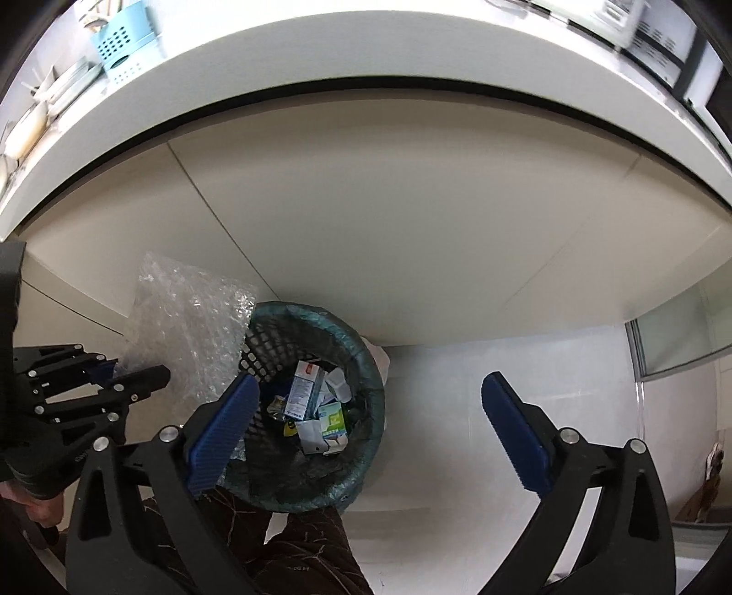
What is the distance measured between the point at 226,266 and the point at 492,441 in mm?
852

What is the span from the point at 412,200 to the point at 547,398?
892mm

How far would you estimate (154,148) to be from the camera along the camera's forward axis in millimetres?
139

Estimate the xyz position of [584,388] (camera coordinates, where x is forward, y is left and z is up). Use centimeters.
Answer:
(78.4, -77.5, -33.2)

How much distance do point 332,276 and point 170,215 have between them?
207 mm

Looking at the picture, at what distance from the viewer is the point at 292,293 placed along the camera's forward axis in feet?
1.285

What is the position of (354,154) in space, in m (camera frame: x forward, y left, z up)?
(0.179, 0.013, 0.100)

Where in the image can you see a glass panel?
(676, 333)

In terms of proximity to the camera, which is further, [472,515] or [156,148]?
[472,515]

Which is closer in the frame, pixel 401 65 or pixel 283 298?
pixel 401 65

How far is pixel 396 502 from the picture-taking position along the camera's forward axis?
68.6cm

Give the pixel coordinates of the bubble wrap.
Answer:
[192,330]

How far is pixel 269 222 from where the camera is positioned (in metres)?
0.245

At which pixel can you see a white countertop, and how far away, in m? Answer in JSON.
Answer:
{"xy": [320, 60], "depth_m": 0.096}

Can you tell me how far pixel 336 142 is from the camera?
0.167 metres

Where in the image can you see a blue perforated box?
(123,41)

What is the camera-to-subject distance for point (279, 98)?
0.421 feet

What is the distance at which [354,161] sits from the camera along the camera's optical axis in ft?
0.605

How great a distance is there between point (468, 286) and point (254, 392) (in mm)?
349

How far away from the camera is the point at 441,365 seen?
0.832 m

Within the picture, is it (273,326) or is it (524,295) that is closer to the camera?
(273,326)

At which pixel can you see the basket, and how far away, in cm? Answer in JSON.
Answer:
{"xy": [366, 361], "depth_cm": 34.0}
